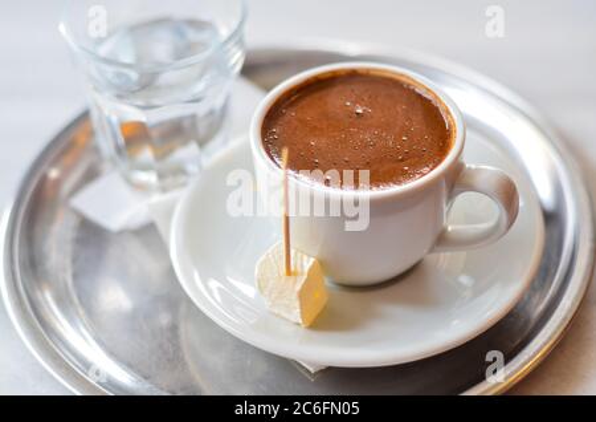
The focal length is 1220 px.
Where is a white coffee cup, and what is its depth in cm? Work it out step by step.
Position in the image: (391, 206)
Endpoints: (258, 177), (513, 222)
Apparent span = √((513 − 258)² + (222 − 177)²) = 259 px
True span ≈ 8.1 cm
Distance from the camera = focal length × true span ÷ apparent span = 1220 × 8.1 ÷ 259 = 38.2 cm
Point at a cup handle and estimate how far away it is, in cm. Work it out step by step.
Position in the image: (482, 230)
Endpoints: (456, 250), (502, 171)
Apparent span = √((502 − 456)² + (250 − 171)²) = 91 px
True span ≈ 2.8 cm
Distance from the camera = focal length × true span ÷ apparent span = 1220 × 2.8 ÷ 91 = 37.5 cm
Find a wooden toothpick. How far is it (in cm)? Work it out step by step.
Position in the image: (286, 216)
Endpoints: (284, 147), (288, 275)
Apparent span = √((288 − 284)² + (275 − 147)²) = 128 px
True span ≈ 3.9 cm
Distance from the camera = focal length × true span ÷ apparent span = 1220 × 3.9 ÷ 128 = 37.2 cm
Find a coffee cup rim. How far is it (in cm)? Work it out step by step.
Position in the image: (360, 67)
Endpoints: (254, 117), (464, 138)
Apparent span = √((464 − 254)² + (138 − 117)²) = 211 px
True span ≈ 6.8 cm
Distance from the camera = focal length × true span ÷ apparent span = 1220 × 6.8 ÷ 211 = 39.3 cm
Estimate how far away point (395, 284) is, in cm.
39.5
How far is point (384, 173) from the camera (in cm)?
37.9
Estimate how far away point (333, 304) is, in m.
0.389
